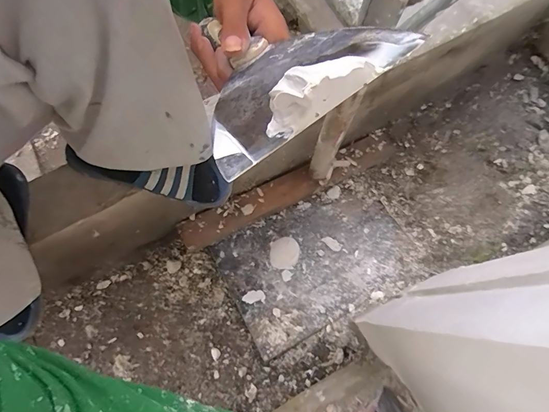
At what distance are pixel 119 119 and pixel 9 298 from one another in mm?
289

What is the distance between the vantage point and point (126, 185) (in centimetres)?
57.3

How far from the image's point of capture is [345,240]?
789 mm

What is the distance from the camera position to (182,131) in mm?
433

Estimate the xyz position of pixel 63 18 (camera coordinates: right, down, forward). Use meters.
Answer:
(-0.155, -0.138, 0.252)

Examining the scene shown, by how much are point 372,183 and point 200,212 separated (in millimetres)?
439

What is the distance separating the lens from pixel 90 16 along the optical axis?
0.848ft

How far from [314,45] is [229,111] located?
0.08m

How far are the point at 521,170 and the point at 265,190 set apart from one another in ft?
2.10

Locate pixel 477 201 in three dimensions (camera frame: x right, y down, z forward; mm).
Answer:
(498, -10, 814)

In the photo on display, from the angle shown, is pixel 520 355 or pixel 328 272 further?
pixel 328 272

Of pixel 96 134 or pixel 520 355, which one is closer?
pixel 520 355

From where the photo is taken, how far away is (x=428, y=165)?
870 millimetres

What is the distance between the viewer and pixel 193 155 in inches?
19.01

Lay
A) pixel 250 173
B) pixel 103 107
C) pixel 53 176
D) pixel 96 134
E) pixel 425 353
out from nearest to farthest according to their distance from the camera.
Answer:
1. pixel 425 353
2. pixel 103 107
3. pixel 96 134
4. pixel 53 176
5. pixel 250 173

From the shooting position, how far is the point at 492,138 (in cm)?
85.7

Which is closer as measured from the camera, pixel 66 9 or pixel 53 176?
pixel 66 9

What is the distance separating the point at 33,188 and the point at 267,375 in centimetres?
56.0

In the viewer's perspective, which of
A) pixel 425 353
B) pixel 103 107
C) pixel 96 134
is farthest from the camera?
pixel 96 134

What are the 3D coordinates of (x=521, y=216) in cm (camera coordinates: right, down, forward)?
(59.7, 2.6, 79.6)

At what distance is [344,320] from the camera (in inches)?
27.67

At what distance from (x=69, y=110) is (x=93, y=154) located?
0.10m

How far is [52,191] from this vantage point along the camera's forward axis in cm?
58.7
